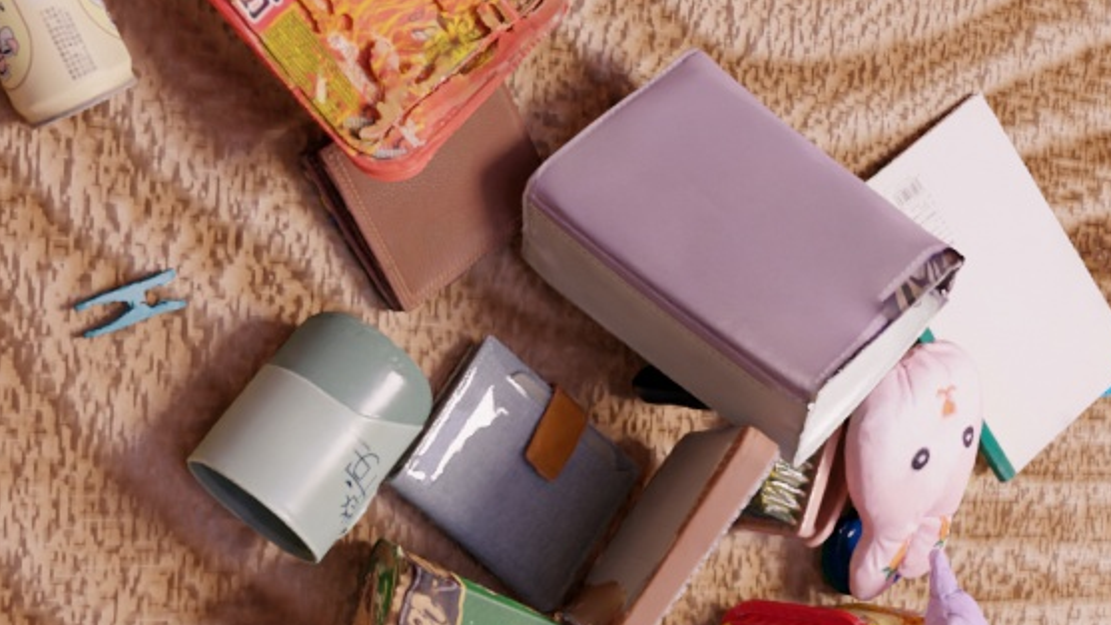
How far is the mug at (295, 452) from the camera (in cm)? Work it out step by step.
Opposite edges: (395, 342), (245, 524)
Physical span ~ 11.9 cm
Span in the image = sqrt((395 - 245)**2 + (524 - 342)**2) = 236 px
Focal length ~ 1830 px
Distance from the camera = focal length * physical span / span in the image = 1830 * 11.9 / 236 = 92.3 cm
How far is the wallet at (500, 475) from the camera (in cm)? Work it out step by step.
Opposite edges: (436, 408), (605, 542)
Physical span ~ 11.9 cm
Span in the image = sqrt((605 - 436)**2 + (542 - 408)**2) = 216 px
Distance from the camera = focal length * physical span / span in the image = 1830 * 11.9 / 216 = 100.8 cm
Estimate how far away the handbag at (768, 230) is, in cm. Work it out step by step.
Opposite edges: (578, 132), (886, 373)
Physical span ~ 20.9 cm
Span in the image = sqrt((886 - 578)**2 + (373 - 132)**2) = 391 px
Distance from the camera = focal length * physical span / span in the image = 1830 * 20.9 / 391 = 97.8 cm
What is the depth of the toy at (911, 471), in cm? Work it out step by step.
Opposite edges: (915, 345), (877, 595)
Physical span ~ 15.3 cm
Span in the image = sqrt((915 - 877)**2 + (595 - 345)**2) = 253 px
Distance from the camera = focal length * physical span / span in the image = 1830 * 15.3 / 253 = 110.7 cm
